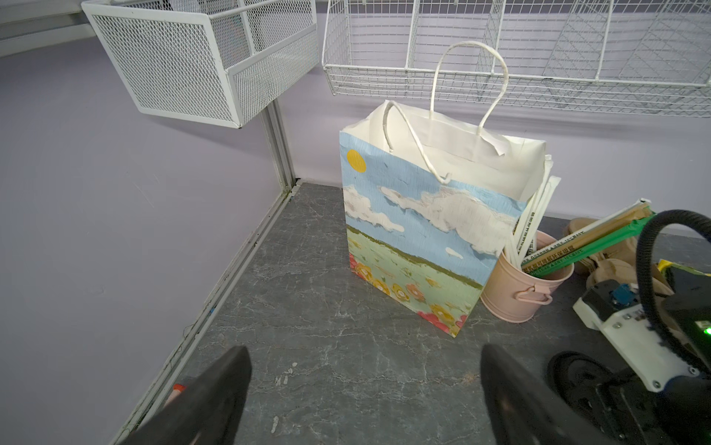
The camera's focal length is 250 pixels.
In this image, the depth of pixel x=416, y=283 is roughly 37.1 centimetres.
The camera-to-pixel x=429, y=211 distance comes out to 27.7 centimetres.
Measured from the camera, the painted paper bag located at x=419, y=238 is 31.2 centimetres away.
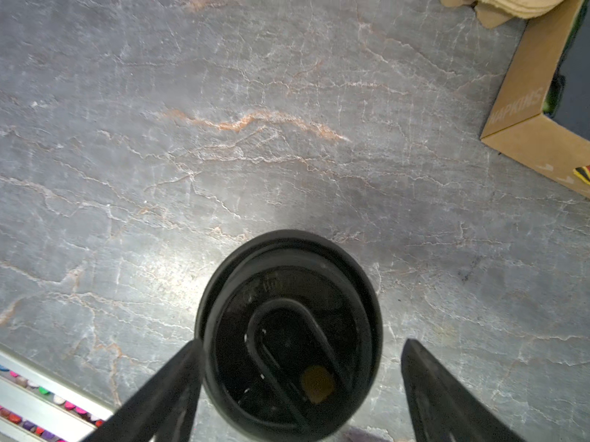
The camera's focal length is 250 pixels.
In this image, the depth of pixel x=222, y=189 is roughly 23.1 centimetres.
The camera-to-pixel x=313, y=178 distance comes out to 22.9 centimetres.
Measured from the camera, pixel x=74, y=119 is 23.4 centimetres away.
